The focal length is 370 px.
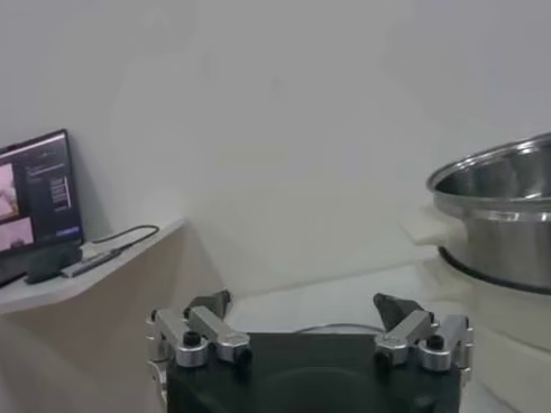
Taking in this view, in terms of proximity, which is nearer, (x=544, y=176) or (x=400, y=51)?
(x=544, y=176)

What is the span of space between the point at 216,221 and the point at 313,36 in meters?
0.407

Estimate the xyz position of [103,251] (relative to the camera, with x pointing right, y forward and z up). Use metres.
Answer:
(-0.271, 0.592, -0.072)

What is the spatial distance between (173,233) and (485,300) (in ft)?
2.083

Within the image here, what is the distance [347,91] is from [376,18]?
0.134 meters

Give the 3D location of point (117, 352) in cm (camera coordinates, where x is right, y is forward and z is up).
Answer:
(-38.0, 89.4, -35.2)

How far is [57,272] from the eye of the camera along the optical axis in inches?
21.36

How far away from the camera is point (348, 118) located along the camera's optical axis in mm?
687

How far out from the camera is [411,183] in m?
0.685

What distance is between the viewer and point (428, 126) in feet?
2.170

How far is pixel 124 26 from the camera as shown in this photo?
2.446 ft

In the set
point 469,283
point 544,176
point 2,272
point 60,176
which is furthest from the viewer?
point 60,176

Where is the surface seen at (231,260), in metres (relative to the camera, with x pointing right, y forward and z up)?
(-0.092, 0.787, -0.115)

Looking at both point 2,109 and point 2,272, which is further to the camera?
point 2,109

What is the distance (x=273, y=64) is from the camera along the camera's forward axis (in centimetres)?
69.8

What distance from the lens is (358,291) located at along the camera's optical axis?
2.197 feet

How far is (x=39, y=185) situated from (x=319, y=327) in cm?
67.2

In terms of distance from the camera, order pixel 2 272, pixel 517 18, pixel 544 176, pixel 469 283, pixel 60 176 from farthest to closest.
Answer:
pixel 60 176 → pixel 2 272 → pixel 517 18 → pixel 544 176 → pixel 469 283

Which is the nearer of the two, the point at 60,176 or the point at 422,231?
the point at 422,231

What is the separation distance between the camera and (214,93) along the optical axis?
28.75 inches

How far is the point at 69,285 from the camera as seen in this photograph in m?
0.481

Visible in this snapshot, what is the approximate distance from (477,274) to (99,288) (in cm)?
81.7

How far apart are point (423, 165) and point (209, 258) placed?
472 mm
